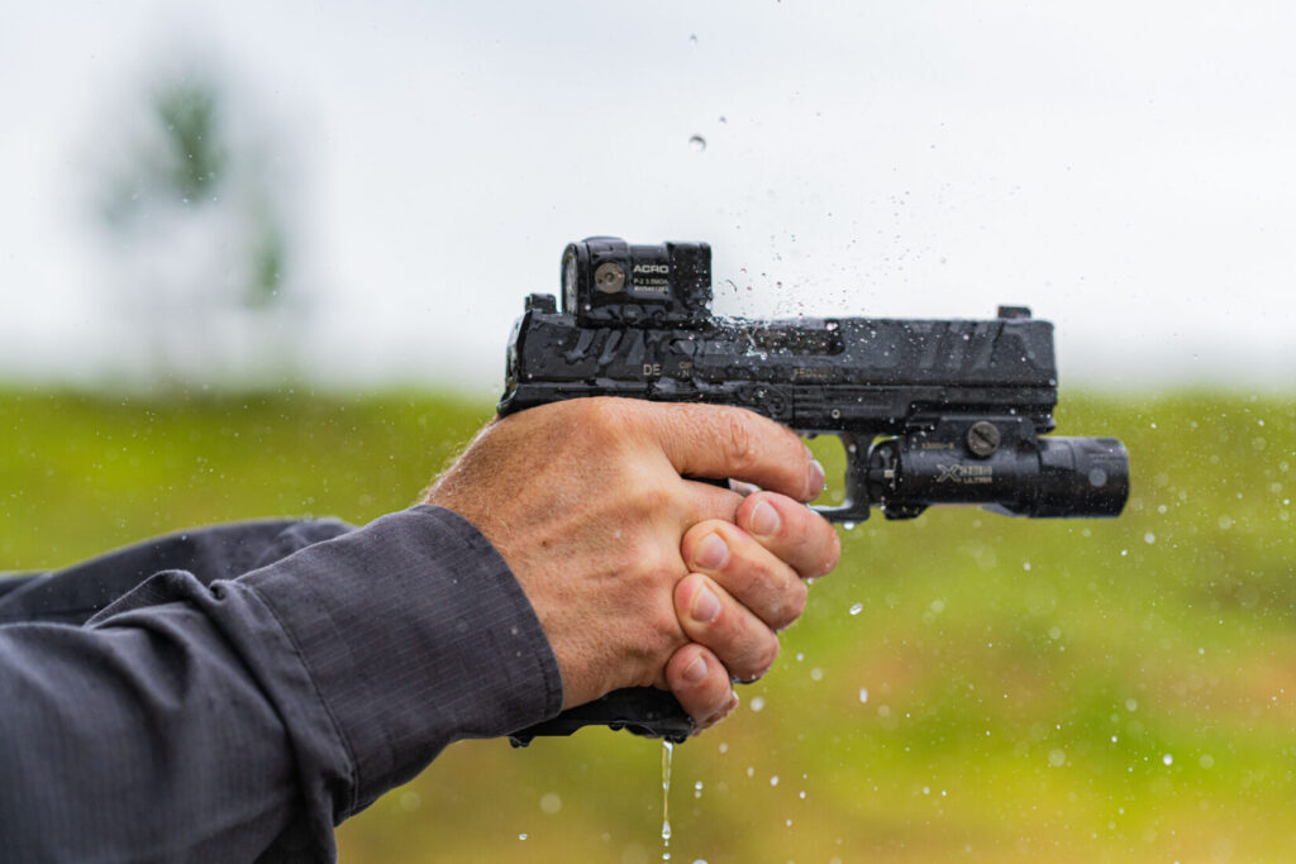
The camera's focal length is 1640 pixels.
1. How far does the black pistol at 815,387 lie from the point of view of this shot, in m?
0.541
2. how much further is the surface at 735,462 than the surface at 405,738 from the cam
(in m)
0.087
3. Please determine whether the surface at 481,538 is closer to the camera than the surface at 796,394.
yes
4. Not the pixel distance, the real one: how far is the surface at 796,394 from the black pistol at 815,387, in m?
0.007
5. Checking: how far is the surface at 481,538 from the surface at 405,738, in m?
0.062
